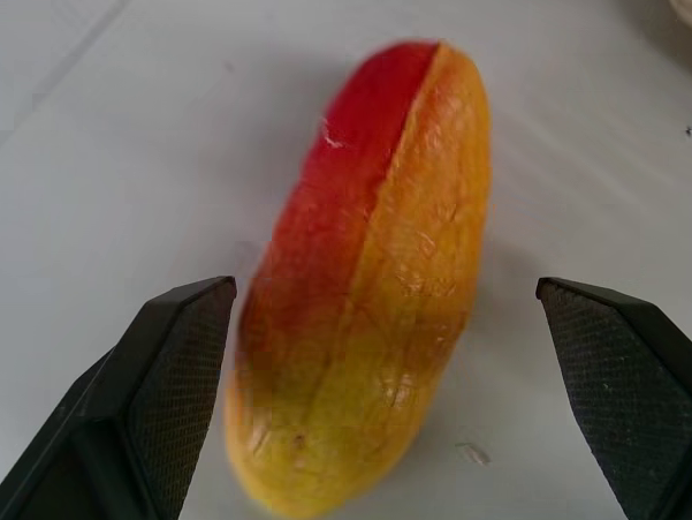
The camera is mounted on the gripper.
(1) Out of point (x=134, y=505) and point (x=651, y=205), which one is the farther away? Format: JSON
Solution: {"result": "point (x=651, y=205)"}
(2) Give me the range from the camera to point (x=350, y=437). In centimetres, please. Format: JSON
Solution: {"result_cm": 8.7}
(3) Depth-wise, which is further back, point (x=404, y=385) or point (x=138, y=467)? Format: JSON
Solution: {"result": "point (x=404, y=385)"}
